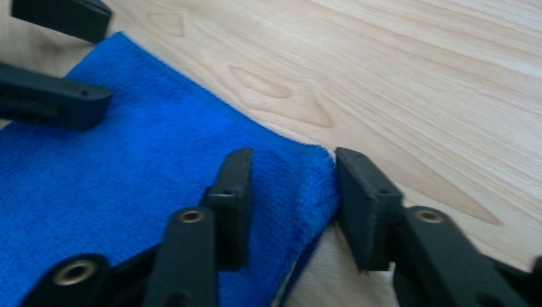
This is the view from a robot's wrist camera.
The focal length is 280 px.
point (405,138) vs point (358,280) depth delta	22 millimeters.
range point (500,105) to the towel seen at (127,173)	158 millimeters.
depth at the towel seen at (127,173)	101 millimeters.
real distance point (73,186) to point (405,138)	132 millimeters.
